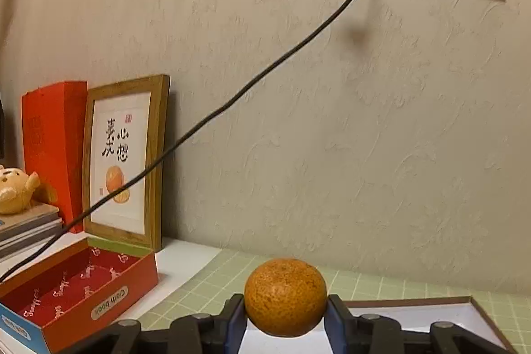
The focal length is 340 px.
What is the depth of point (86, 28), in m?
0.649
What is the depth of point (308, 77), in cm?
52.2
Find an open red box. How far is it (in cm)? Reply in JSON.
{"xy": [78, 290], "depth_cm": 47.6}
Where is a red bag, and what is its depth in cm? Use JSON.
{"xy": [53, 141], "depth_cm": 64.9}
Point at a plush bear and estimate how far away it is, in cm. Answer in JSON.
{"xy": [3, 188], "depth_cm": 58.5}
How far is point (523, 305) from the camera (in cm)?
44.3
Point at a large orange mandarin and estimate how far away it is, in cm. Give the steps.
Pixel: (285, 296)
Endpoints: (243, 293), (326, 301)
Apparent span = √((326 - 243)² + (301 - 293)²) = 83 px
True span ≈ 3.6 cm
Depth = focal length · true span / apparent span = 340 · 3.6 / 83 = 14.7 cm
